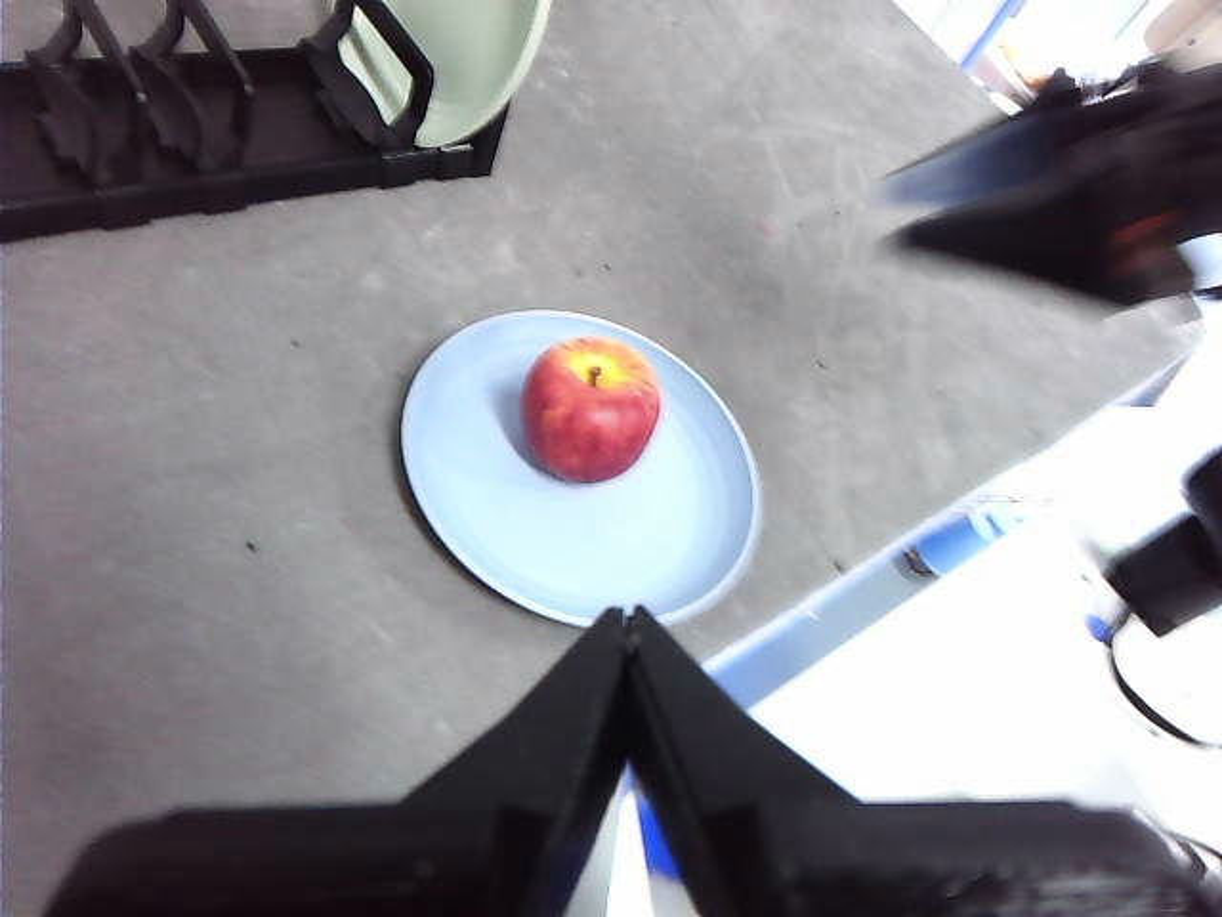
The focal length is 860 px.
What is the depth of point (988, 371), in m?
0.668
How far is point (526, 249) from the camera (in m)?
0.560
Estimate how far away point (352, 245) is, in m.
0.509
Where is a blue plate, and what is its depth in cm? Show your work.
Pixel: (659, 535)
Edge pixels: (412, 386), (749, 554)
Span in the image = √((749 − 412)² + (554 − 386)²) = 377 px
Real span ≈ 19.8 cm
Distance from the camera = focal length × real span ÷ span in the image = 860 × 19.8 ÷ 377 = 45.2 cm
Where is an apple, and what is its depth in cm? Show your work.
Pixel: (592, 396)
Edge pixels: (590, 337), (590, 482)
Span in the image = 482 − 337 = 145 px
Real span ≈ 7.9 cm
Distance from the camera = focal length × real span ÷ span in the image = 860 × 7.9 ÷ 145 = 46.9 cm
